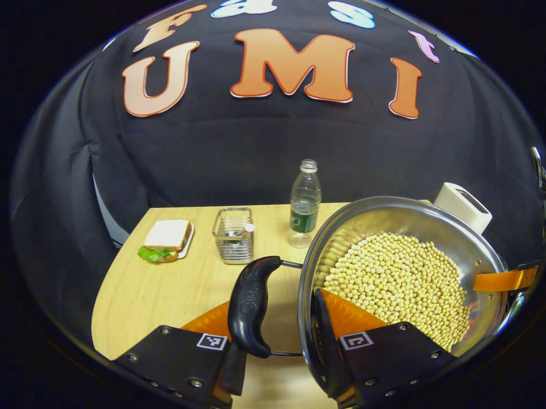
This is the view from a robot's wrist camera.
Point to the steel pot. If something is missing from the image, reply None.
column 399, row 272

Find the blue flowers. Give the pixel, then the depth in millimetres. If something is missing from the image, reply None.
None

At which pixel can you see a black side handle, and how far away, in millimetres? If something is missing from the image, reply None.
column 251, row 307, 91 mm

